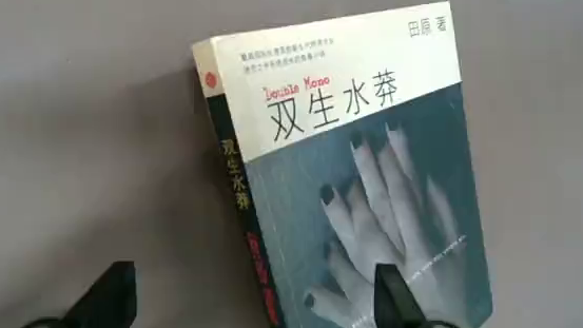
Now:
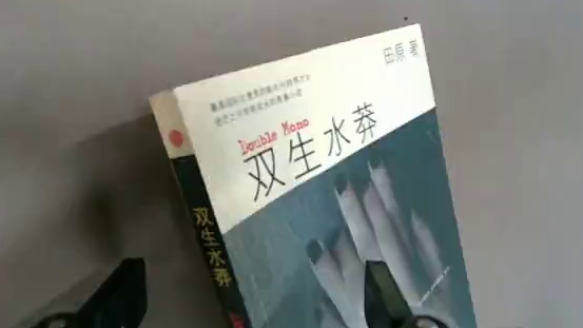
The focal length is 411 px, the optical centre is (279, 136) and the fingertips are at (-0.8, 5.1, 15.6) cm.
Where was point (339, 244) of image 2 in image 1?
[352, 192]
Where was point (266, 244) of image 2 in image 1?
[282, 179]
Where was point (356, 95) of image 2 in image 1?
[378, 62]
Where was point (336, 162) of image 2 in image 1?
[354, 120]
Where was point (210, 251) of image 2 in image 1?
[234, 178]
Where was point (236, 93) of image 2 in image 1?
[264, 47]
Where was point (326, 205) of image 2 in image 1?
[341, 156]
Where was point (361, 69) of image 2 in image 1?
[384, 38]
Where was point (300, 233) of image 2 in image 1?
[314, 176]
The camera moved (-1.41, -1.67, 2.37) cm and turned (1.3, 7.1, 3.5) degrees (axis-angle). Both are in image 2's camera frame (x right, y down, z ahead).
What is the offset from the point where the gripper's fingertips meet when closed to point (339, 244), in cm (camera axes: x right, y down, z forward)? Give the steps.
In image 1: (352, 192)
Lens distortion: small
Corrected for the turn = (352, 192) rotated by (-1.3, -7.1, -3.5) degrees = (304, 198)
Disparity in y = 198 - 244 = -46 px
Pixels from centre = 198 - 136 = 62 px
Depth = (focal length * move down - pixels from centre * move ahead) / disparity = (411 * (-1.67) - 62 * 2.37) / (-46) = (-686.37 - 146.94) / (-46) = -833.31 / (-46) = 18.1 cm
Right of the camera = (x - centre x) * depth / focal length = (339 - 279) * 18.1 / 411 = 2.6 cm
Down from the camera = (y - centre y) * depth / focal length = (244 - 136) * 18.1 / 411 = 4.8 cm
Offset = (right, down, depth) - fingertips = (2.6, 4.8, 18.1) - (-0.8, 5.1, 15.6) = (3.4, -0.3, 2.5) cm
Would closing now pinch that exact spot? no
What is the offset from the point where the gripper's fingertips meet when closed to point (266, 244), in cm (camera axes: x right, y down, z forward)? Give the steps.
In image 1: (282, 179)
Lens distortion: small
Corrected for the turn = (282, 179) rotated by (-1.3, -7.1, -3.5) degrees = (234, 190)
Disparity in y = 190 - 244 = -54 px
Pixels from centre = 190 - 136 = 54 px
Depth = (focal length * move down - pixels from centre * move ahead) / disparity = (411 * (-1.67) - 54 * 2.37) / (-54) = (-686.37 - 127.98) / (-54) = -814.35 / (-54) = 15.1 cm
Right of the camera = (x - centre x) * depth / focal length = (266 - 279) * 15.1 / 411 = -0.5 cm
Down from the camera = (y - centre y) * depth / focal length = (244 - 136) * 15.1 / 411 = 4.0 cm
Offset = (right, down, depth) - fingertips = (-0.5, 4.0, 15.1) - (-0.8, 5.1, 15.6) = (0.3, -1.1, -0.5) cm
Would closing now pinch that exact spot? maybe
